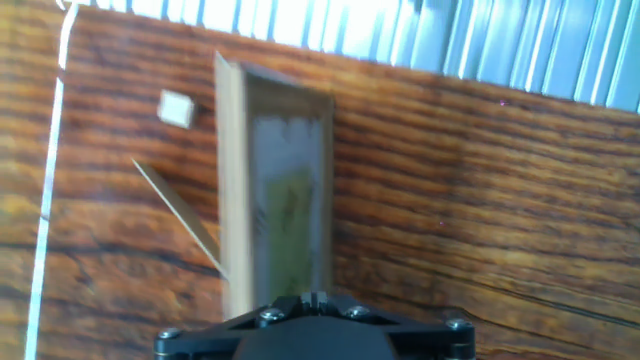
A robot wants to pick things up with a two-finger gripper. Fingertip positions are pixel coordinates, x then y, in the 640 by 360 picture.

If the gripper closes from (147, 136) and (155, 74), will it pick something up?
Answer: No

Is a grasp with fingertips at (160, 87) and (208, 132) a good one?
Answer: Yes

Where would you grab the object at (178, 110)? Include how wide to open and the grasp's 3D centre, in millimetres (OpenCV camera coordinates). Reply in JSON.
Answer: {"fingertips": [[160, 103], [205, 116]], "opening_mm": 52, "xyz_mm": [-159, -75, 516]}

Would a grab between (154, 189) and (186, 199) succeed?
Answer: No

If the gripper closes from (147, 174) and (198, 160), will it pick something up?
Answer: No

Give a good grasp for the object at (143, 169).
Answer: [[173, 219], [192, 201]]

